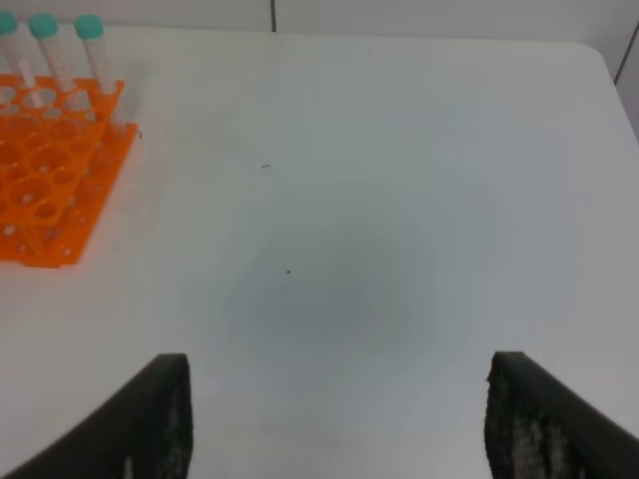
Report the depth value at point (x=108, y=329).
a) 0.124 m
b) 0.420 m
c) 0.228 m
b
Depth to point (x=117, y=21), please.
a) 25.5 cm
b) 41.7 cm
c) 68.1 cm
c
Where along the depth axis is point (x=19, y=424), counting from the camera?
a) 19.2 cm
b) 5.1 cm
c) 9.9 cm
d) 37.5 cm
d
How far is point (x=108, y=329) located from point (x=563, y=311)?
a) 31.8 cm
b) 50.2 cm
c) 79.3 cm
a
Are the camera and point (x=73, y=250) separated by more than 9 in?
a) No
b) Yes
b
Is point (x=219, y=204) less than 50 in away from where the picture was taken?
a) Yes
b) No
a
